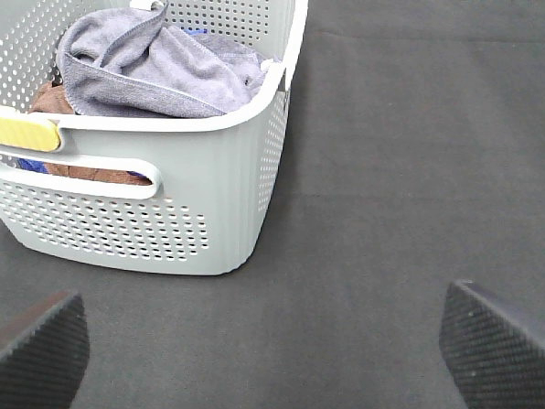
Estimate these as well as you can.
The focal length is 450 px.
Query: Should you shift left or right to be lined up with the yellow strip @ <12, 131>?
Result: left
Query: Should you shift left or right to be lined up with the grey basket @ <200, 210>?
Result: left
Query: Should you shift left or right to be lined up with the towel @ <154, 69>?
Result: left
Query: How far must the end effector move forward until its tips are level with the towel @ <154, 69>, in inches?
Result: 17.1
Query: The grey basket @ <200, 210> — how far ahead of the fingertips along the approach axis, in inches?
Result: 7.6
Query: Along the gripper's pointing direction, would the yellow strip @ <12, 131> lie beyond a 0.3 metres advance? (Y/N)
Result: N
